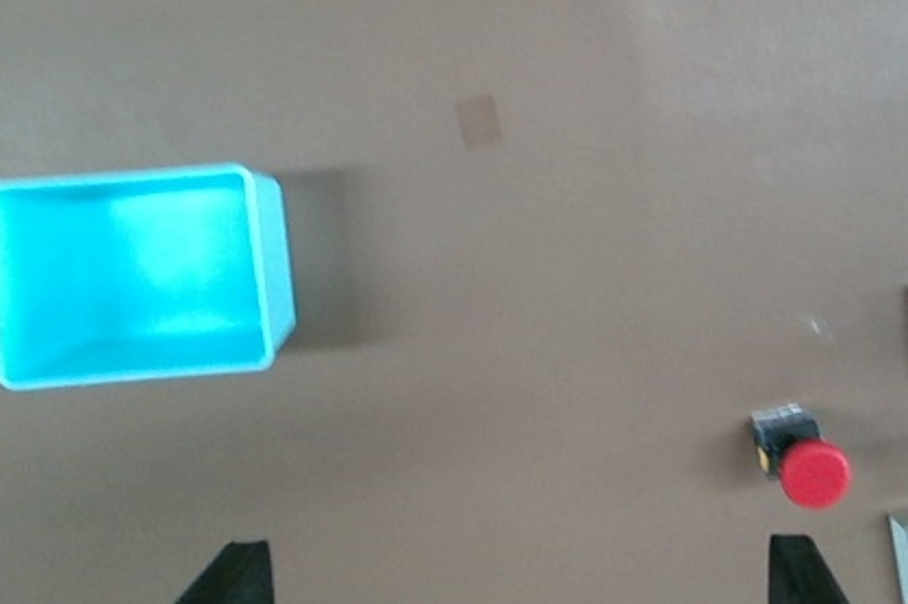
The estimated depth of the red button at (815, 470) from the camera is 46 centimeters.
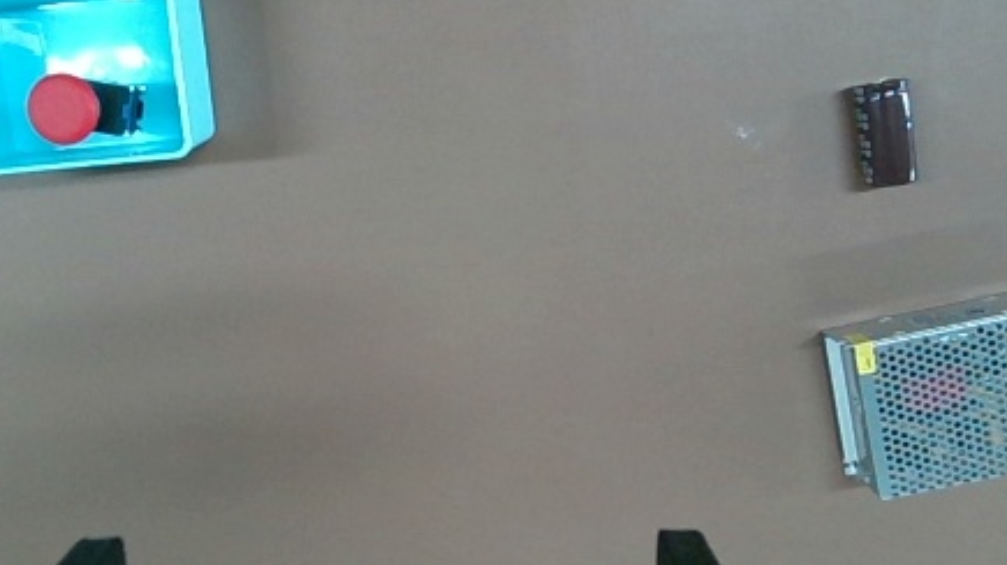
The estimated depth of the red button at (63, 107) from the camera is 48 centimeters.
